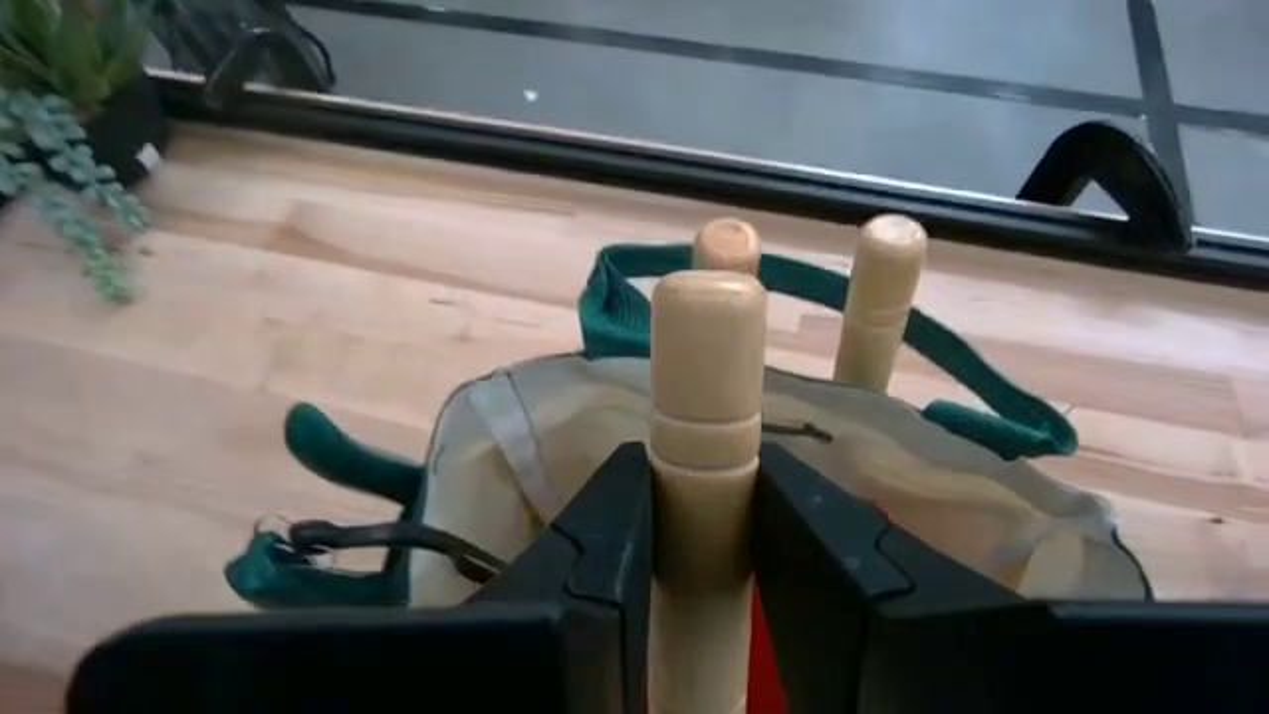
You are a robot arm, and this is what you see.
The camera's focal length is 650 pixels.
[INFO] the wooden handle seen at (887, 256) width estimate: 1.6 centimetres
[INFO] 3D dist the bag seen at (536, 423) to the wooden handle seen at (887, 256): 10.3 centimetres
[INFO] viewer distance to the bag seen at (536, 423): 17.6 centimetres
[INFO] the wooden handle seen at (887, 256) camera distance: 16.5 centimetres
